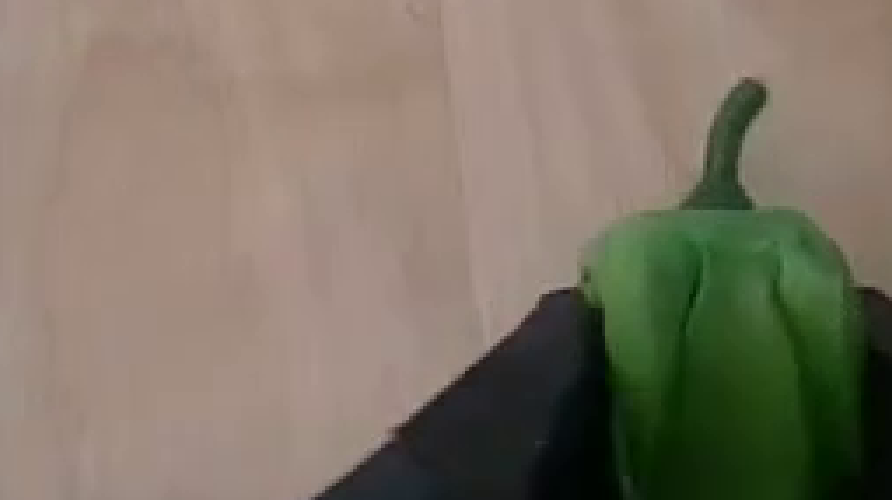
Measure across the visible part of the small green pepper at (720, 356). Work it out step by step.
Physical span ≈ 2.2 cm
Opposite edges: (606, 370), (866, 339)
Span in pixels = √((866 - 606)² + (370 - 339)²) = 262 px
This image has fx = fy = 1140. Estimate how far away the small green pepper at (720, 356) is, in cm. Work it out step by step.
Depth = focal length · physical span / span in pixels = 1140 · 2.2 / 262 = 9.6 cm
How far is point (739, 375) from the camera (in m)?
0.09
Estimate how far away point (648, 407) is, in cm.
9.2
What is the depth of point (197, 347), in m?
0.11
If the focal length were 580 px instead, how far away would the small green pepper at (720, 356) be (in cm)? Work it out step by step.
Depth = focal length · physical span / span in pixels = 580 · 2.2 / 262 = 4.9 cm
